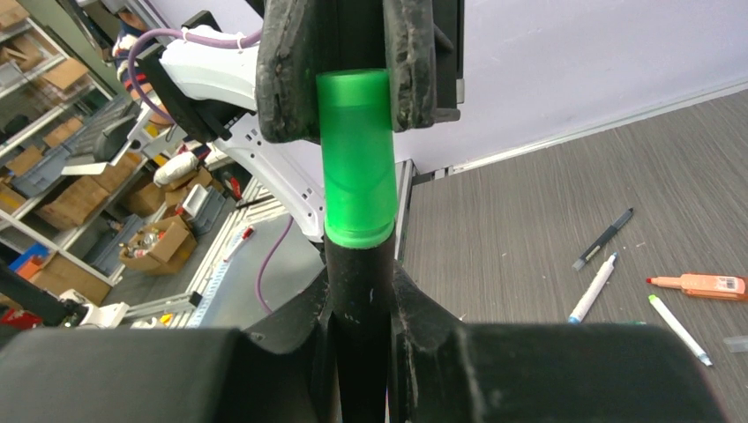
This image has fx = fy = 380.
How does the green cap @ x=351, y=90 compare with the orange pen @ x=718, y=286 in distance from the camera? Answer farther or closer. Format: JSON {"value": "closer"}
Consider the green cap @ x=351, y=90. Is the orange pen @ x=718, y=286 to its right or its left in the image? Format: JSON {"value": "right"}
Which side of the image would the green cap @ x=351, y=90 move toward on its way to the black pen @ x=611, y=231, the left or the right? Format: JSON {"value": "right"}
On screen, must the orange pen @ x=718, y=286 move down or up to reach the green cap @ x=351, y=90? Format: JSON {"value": "up"}
